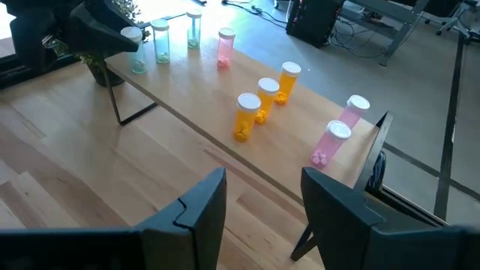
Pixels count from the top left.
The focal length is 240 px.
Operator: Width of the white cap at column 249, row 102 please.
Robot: Maybe 2.4 cm.
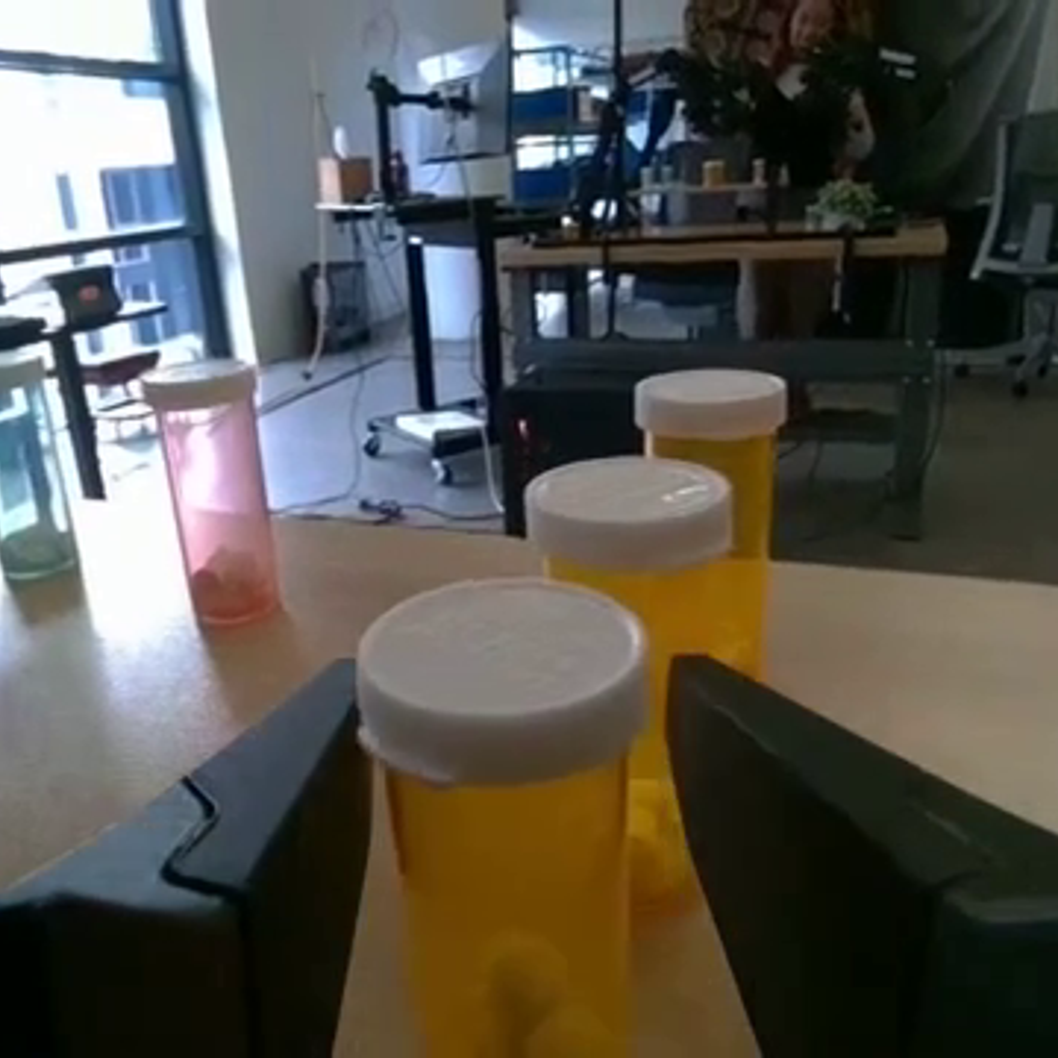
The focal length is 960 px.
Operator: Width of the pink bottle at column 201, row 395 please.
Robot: Maybe 2.2 cm.
